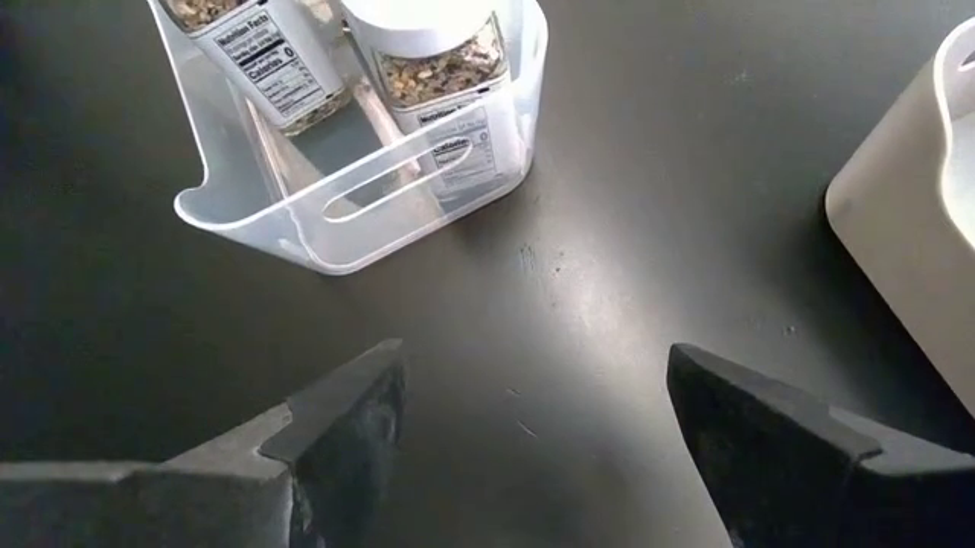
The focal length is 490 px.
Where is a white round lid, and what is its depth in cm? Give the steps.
Pixel: (412, 29)
Edge pixels: (352, 28), (480, 28)
Apparent size = 480 − 352 = 128 px
Real size ≈ 3.7 cm
Depth = focal length × real size / apparent size = 490 × 3.7 / 128 = 14.2 cm
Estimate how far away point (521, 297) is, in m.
0.222
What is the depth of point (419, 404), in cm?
21.3
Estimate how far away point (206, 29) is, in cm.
18.4
